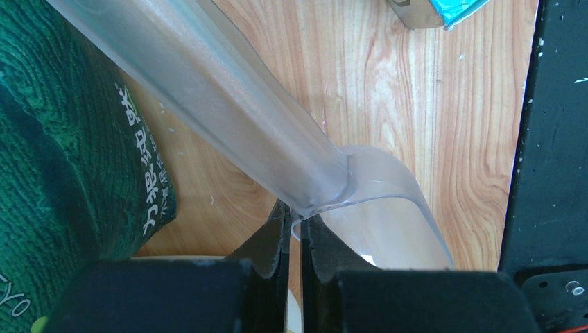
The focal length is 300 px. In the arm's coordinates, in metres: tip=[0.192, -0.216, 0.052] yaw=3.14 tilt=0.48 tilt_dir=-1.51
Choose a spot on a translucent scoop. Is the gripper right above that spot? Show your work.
Translucent scoop: pixel (176, 44)
Going straight down, the gripper lands at: (299, 167)
Error right in the image ≈ -0.030 m
Error up in the image ≈ 0.074 m
Image right, in the arm's axes = (cos(yaw), sin(yaw)) = (cos(3.14), sin(3.14)) = (-1.000, 0.002)
Image up, in the arm's axes = (-sin(yaw), cos(yaw)) = (-0.002, -1.000)
Move = error right × image right + error up × image up = -0.030 × (-1.000, 0.002) + 0.074 × (-0.002, -1.000) = (0.030, -0.074) m
New position = tip + move = (0.192, -0.216) + (0.030, -0.074) = (0.222, -0.290) m
Distance to move = √(0.030² + (-0.074)²) = 0.080 m
Lined up (within 0.02 m)? 0.080 ≥ 0.02, so no
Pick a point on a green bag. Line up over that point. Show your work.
Green bag: pixel (89, 198)
Going straight down, the gripper lands at: (299, 167)
Error right in the image ≈ -0.072 m
Error up in the image ≈ 0.024 m (measured in the arm's xy plane; from this camera angle, the point appears below the landing spot)
Image right, in the arm's axes = (cos(yaw), sin(yaw)) = (cos(3.14), sin(3.14)) = (-1.000, 0.002)
Image up, in the arm's axes = (-sin(yaw), cos(yaw)) = (-0.002, -1.000)
Move = error right × image right + error up × image up = -0.072 × (-1.000, 0.002) + 0.024 × (-0.002, -1.000) = (0.072, -0.024) m
New position = tip + move = (0.192, -0.216) + (0.072, -0.024) = (0.264, -0.240) m
Distance to move = √(0.072² + (-0.024)²) = 0.076 m
Lined up to begin with (within 0.02 m)? 0.076 ≥ 0.02, so no
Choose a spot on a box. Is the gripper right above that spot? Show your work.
Box: pixel (423, 14)
Going straight down, the gripper lands at: (299, 167)
Error right in the image ≈ 0.052 m
Error up in the image ≈ 0.086 m
Image right, in the arm's axes = (cos(yaw), sin(yaw)) = (cos(3.14), sin(3.14)) = (-1.000, 0.002)
Image up, in the arm's axes = (-sin(yaw), cos(yaw)) = (-0.002, -1.000)
Move = error right × image right + error up × image up = 0.052 × (-1.000, 0.002) + 0.086 × (-0.002, -1.000) = (-0.052, -0.086) m
New position = tip + move = (0.192, -0.216) + (-0.052, -0.086) = (0.140, -0.302) m
Distance to move = √((-0.052)² + (-0.086)²) = 0.100 m
Lined up (within 0.02 m)? 0.100 ≥ 0.02, so no
